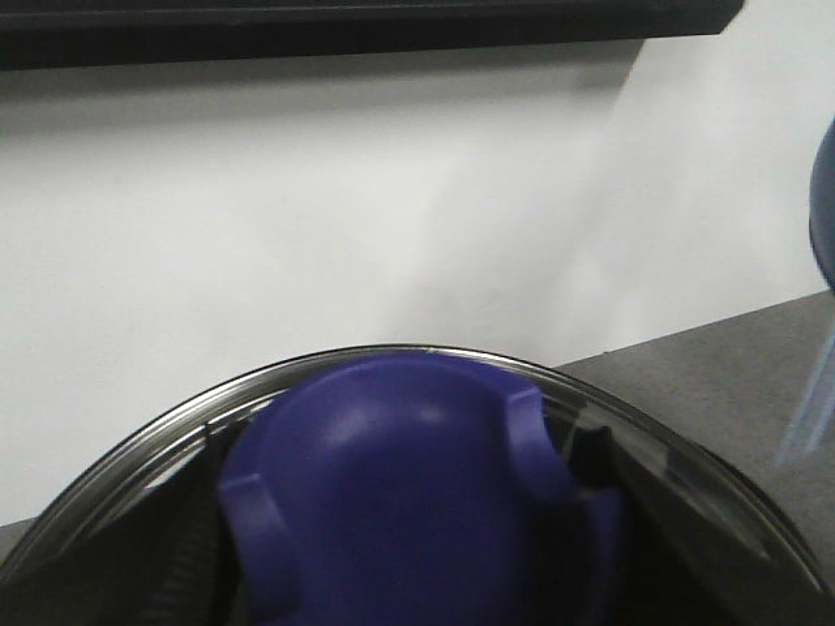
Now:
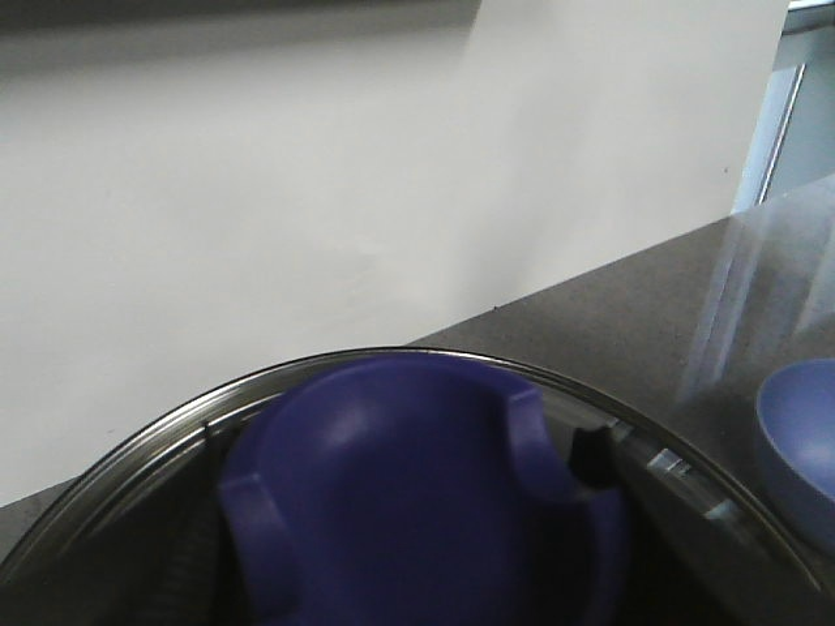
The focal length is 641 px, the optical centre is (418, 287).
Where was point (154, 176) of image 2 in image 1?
[336, 210]
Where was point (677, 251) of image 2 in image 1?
[791, 315]
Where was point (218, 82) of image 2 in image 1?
[398, 135]
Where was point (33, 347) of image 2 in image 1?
[220, 343]
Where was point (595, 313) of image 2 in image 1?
[704, 368]
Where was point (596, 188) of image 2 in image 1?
[716, 247]
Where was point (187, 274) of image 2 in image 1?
[346, 294]
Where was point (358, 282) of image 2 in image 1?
[484, 315]
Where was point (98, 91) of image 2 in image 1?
[306, 139]
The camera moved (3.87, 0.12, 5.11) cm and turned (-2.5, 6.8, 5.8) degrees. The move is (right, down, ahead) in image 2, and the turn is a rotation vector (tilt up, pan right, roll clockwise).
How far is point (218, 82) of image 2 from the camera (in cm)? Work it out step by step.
Same point in image 1: (398, 135)
Lens distortion: small
With the camera's turn undone = (398, 135) rotated by (2.5, -6.8, -5.8) degrees = (303, 110)
Shift in x = 303 - 218 = 85 px
Pixels from centre = 303 - 418 = -115 px
Depth = (focal length × move right - pixels from centre × move ahead) / shift = (641 × 3.87 - (-115) × 5.11) / 85 = (2480.67 - (-587.65)) / 85 = 3068.32 / 85 = 36.1 cm
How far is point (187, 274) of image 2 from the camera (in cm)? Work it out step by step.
Same point in image 1: (346, 294)
Lens distortion: small
With the camera's turn undone = (346, 294) rotated by (2.5, -6.8, -5.8) degrees = (267, 277)
Shift in x = 267 - 187 = 80 px
Pixels from centre = 267 - 418 = -151 px
Depth = (focal length × move right - pixels from centre × move ahead) / shift = (641 × 3.87 - (-151) × 5.11) / 80 = (2480.67 - (-771.61)) / 80 = 3252.28 / 80 = 40.7 cm
